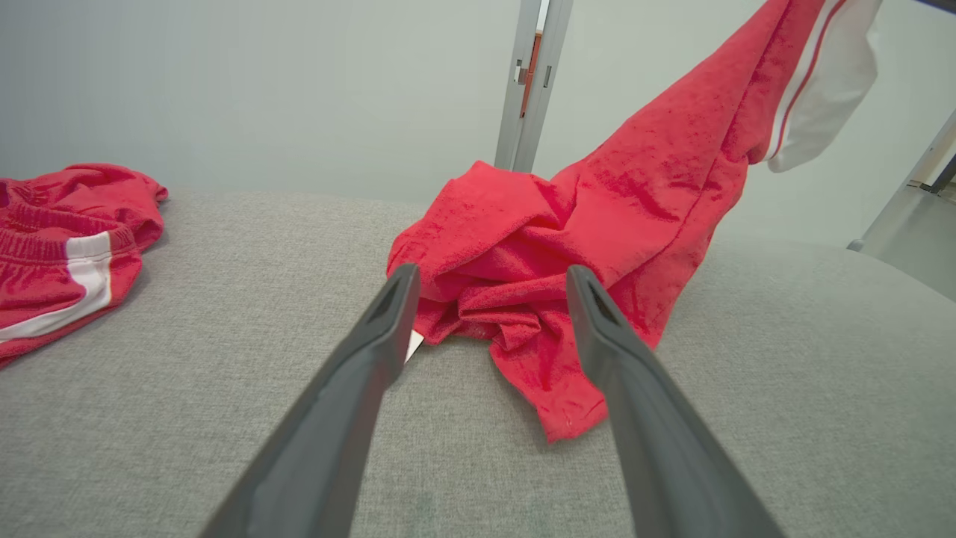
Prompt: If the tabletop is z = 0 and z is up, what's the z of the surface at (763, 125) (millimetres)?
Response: about 145 millimetres

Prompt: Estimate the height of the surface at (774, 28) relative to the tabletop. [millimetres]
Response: about 202 millimetres

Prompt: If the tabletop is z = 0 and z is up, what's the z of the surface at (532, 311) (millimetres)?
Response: about 33 millimetres

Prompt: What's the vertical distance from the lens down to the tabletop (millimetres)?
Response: about 179 millimetres

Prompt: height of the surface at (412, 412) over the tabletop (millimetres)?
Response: about 0 millimetres

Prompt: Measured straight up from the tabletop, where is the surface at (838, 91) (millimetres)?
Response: about 174 millimetres

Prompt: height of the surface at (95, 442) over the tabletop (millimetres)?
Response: about 0 millimetres

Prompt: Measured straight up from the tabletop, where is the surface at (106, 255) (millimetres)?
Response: about 25 millimetres

